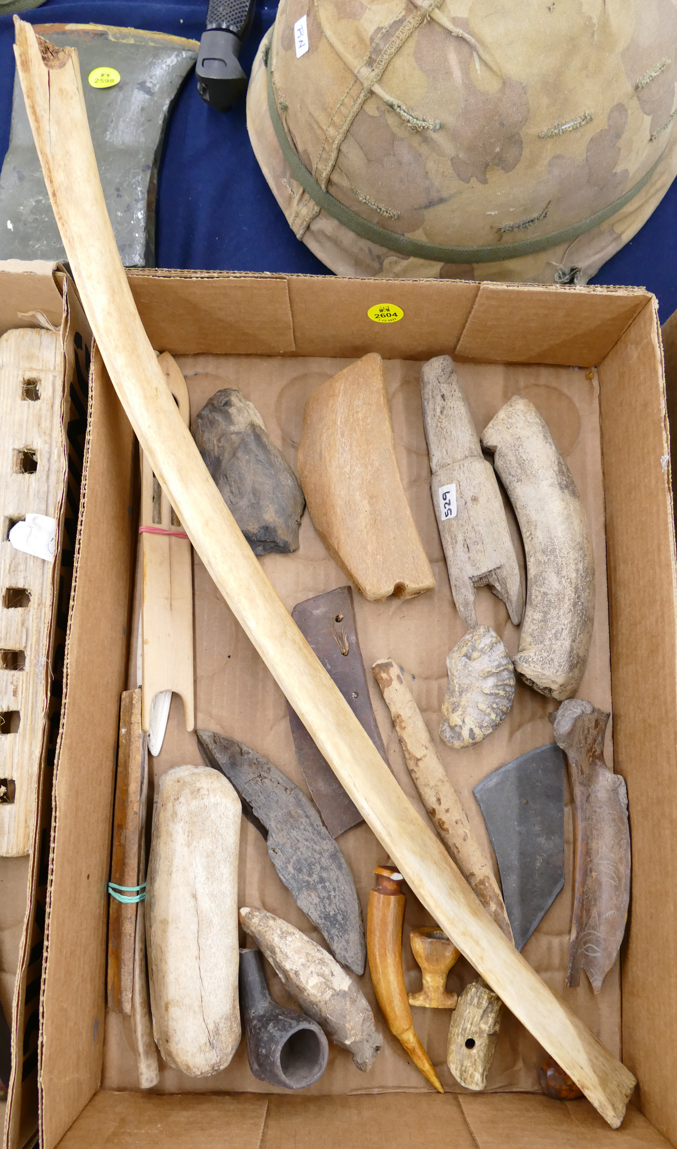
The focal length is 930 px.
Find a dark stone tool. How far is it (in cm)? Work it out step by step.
Location: (354, 689)
Edge pixels: (333, 590), (333, 836)
Apparent size = 836 - 590 = 246 px
Real size: about 11.8 cm
Distance = focal length * real size / apparent size = 930 * 11.8 / 246 = 44.6 cm
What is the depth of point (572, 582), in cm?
43.6
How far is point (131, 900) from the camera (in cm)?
41.0
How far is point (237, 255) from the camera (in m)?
0.56
